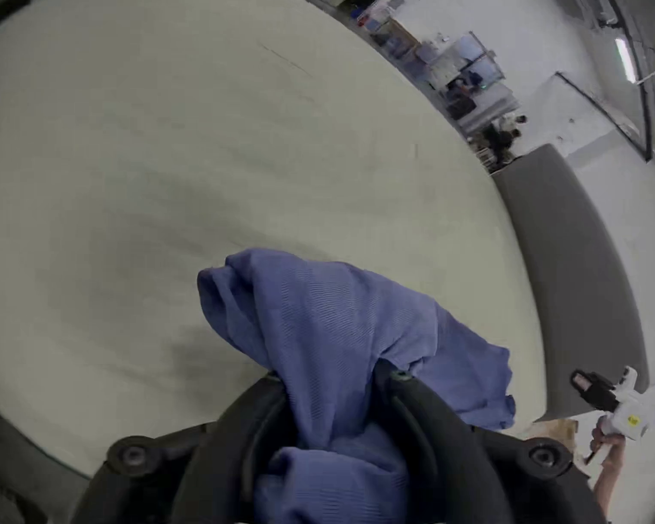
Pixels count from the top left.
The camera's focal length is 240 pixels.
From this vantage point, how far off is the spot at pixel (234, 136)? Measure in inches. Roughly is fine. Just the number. 9
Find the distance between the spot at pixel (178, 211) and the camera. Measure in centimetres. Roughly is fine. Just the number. 17
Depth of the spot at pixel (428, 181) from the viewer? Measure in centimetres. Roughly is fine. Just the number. 50
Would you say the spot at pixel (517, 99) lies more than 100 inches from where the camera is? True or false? True
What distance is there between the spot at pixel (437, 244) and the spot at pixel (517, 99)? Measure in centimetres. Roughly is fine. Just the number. 824
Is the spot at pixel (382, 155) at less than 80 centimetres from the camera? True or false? True
